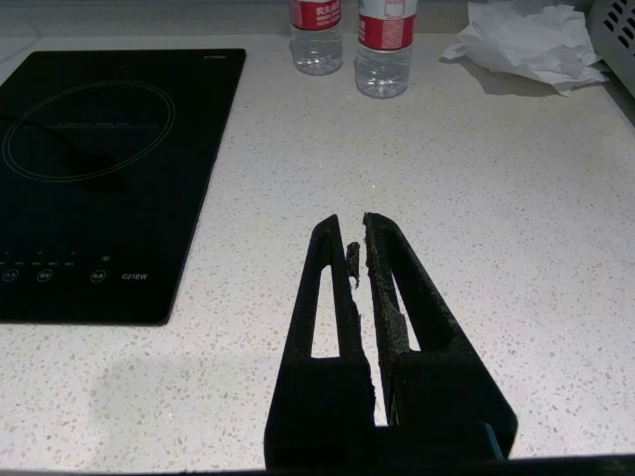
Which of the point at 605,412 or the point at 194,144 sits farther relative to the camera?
the point at 194,144

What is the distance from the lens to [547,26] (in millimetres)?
531

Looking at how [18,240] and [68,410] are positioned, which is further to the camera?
[18,240]

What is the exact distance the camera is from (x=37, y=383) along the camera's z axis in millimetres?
303

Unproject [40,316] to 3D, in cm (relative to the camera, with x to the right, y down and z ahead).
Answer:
(-21.6, 6.1, 33.2)

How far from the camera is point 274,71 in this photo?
1.832 ft

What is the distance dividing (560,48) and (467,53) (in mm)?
106

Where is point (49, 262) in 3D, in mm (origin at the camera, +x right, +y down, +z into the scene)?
(-229, 21, 364)

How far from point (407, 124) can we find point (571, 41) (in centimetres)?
24.1

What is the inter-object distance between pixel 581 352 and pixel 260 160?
0.333 meters

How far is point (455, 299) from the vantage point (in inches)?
13.06

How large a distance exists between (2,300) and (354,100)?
402 mm

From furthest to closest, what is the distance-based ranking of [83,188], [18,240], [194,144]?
[194,144] → [83,188] → [18,240]

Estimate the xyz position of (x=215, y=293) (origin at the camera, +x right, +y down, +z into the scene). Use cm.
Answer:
(-8.3, 4.4, 34.3)

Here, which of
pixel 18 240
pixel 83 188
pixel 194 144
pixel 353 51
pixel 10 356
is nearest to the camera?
pixel 10 356

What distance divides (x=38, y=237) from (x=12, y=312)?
76mm

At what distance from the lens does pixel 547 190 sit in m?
0.404

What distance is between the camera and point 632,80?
45.6cm

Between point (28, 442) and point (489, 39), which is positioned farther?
point (489, 39)

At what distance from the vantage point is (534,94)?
1.652 ft

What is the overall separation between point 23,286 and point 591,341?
445 mm

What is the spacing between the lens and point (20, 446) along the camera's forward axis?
0.277 metres

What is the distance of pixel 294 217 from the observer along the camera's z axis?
391 millimetres
